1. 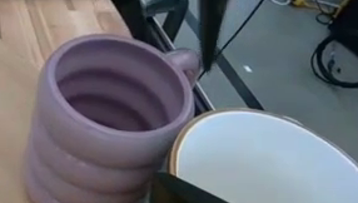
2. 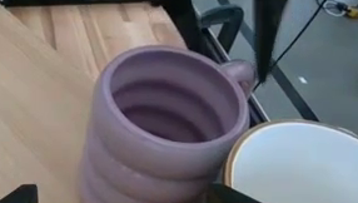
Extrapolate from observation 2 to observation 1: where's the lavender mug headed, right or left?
Left.
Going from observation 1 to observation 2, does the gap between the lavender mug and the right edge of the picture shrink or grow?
Shrink.
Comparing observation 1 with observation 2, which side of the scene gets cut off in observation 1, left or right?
Left.
